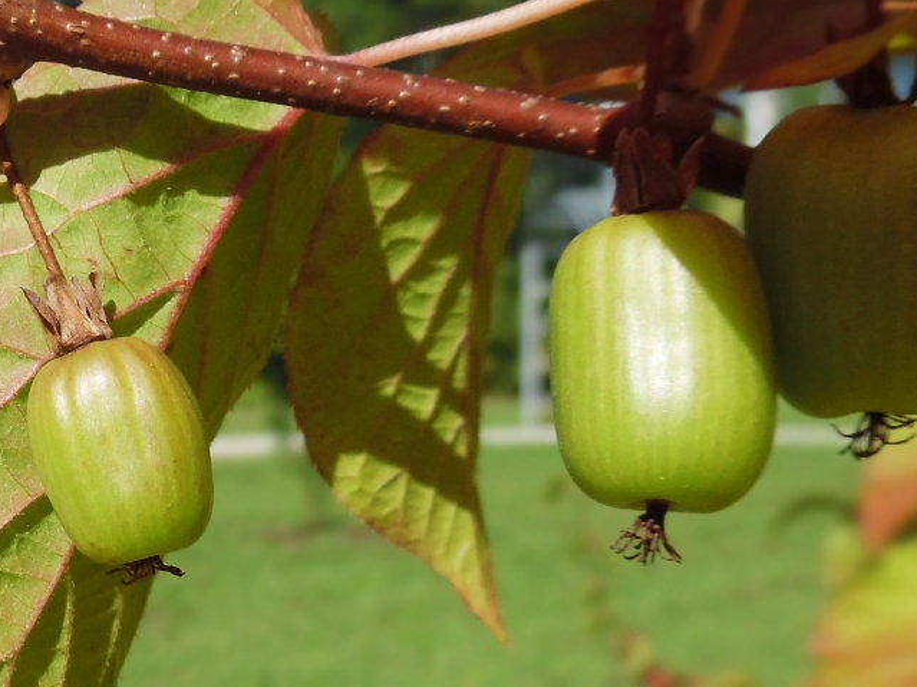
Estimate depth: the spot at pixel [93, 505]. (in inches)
The camera is 6.7 in from the spot at pixel [93, 505].
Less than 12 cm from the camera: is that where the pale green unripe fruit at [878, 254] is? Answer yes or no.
No.
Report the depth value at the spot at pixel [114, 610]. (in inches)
It's roughly 7.3 in from the lens.
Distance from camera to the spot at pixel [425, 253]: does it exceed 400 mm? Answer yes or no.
No.
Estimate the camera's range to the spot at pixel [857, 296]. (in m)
Roughly 0.167 m.
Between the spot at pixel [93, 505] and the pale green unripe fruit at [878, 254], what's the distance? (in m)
I'd say 0.067 m.
